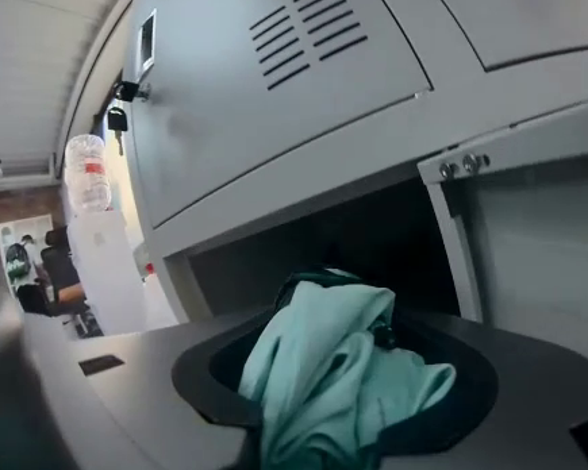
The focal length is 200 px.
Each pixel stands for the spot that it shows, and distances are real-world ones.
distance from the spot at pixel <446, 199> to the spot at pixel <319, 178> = 2.5 inches
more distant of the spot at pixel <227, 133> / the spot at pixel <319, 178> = the spot at pixel <227, 133>
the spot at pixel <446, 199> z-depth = 2.9 inches
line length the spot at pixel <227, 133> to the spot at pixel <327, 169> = 3.0 inches
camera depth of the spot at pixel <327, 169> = 4.0 inches
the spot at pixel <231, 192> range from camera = 5.4 inches
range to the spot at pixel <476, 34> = 1.8 inches
